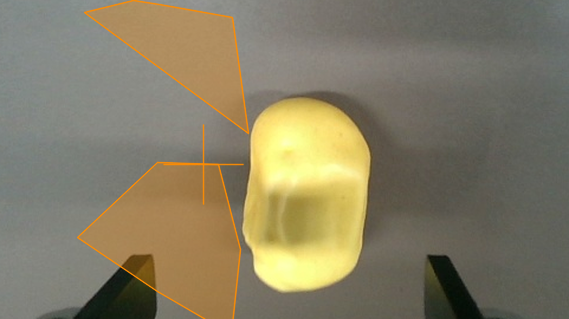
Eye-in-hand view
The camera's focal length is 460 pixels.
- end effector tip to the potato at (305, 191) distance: 3cm
